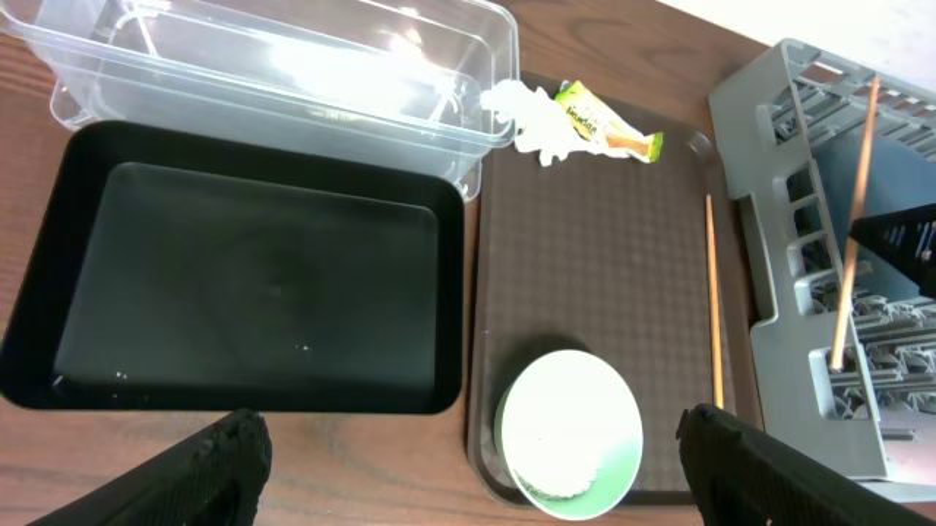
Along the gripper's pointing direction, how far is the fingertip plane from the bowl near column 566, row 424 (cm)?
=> 21.9 cm from the fingertips.
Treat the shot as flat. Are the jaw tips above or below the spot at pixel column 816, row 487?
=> In the shot, the jaw tips are above the spot at pixel column 816, row 487.
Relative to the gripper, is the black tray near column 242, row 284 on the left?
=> yes
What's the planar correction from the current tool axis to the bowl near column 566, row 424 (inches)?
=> To center the bowl near column 566, row 424 on the tool axis, the gripper moves 3.1 in to the right and 8.5 in down.
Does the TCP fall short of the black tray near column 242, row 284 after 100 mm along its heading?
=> yes
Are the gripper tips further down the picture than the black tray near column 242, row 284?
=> Yes.
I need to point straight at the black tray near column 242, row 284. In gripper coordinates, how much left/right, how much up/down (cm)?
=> The gripper should go 16.9 cm to the left and 9.5 cm down.
